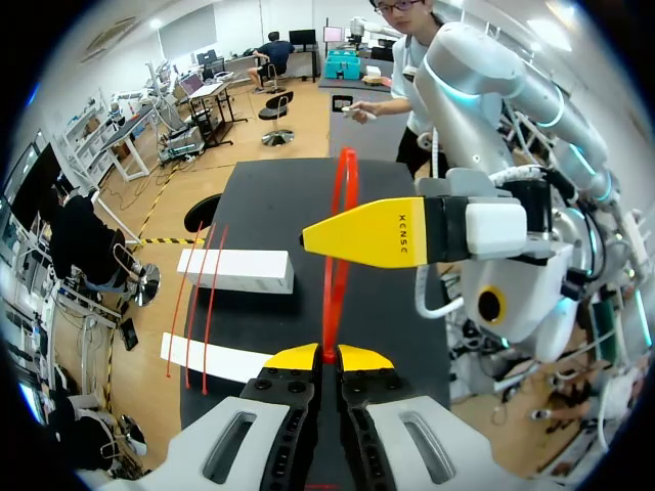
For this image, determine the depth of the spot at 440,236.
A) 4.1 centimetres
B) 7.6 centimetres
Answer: B
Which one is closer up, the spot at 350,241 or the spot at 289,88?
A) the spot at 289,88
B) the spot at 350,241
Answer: B
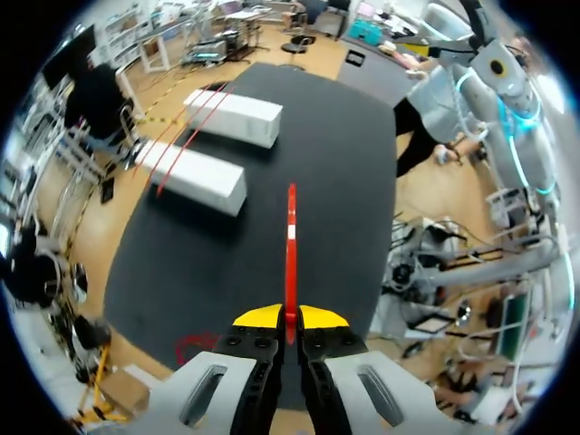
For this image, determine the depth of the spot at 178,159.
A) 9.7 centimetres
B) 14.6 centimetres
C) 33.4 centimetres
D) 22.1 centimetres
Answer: C
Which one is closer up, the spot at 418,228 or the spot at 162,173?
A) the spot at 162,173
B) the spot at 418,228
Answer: A
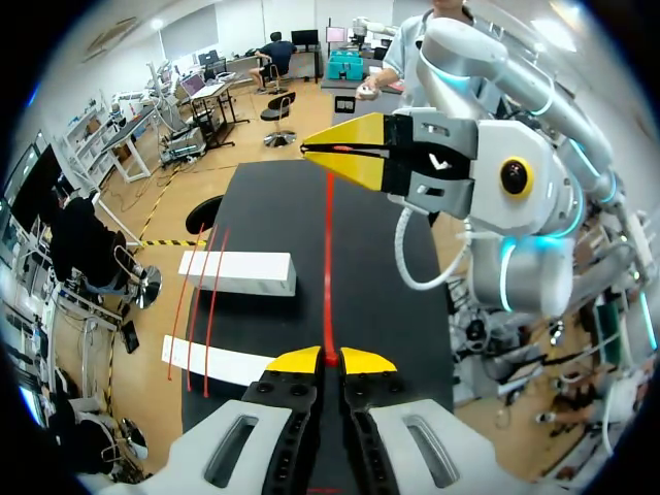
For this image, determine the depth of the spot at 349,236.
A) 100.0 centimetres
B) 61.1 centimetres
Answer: B
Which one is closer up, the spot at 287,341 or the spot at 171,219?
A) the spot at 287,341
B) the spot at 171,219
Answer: A
